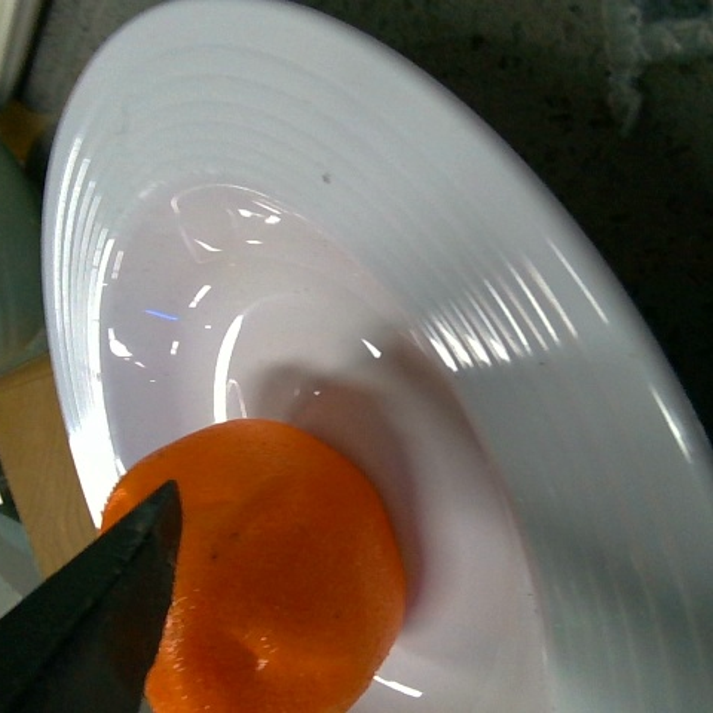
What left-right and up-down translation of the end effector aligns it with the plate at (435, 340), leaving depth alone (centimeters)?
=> Right: 0.6 cm, up: 3.2 cm.
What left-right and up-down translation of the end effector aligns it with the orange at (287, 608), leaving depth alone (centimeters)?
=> Left: 1.7 cm, down: 2.3 cm.
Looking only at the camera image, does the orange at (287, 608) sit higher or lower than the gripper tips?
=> Lower.
